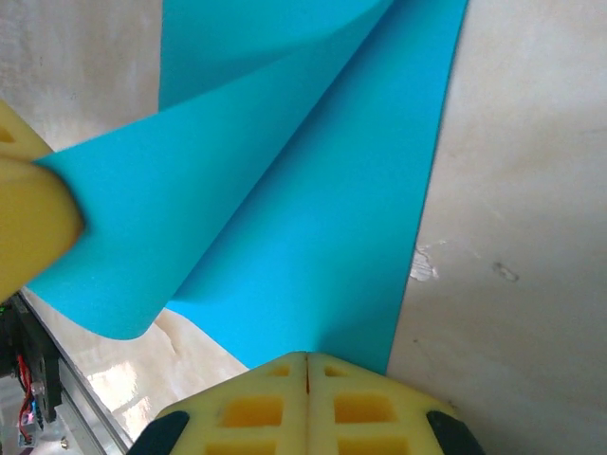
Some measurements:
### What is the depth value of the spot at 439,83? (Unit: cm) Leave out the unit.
6.4

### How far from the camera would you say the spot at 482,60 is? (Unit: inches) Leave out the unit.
2.4

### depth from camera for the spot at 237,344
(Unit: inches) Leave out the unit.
4.5

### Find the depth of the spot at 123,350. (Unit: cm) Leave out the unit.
18.7

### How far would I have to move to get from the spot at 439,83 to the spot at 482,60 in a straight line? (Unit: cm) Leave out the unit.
0.7

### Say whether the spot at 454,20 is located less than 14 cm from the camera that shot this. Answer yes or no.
yes

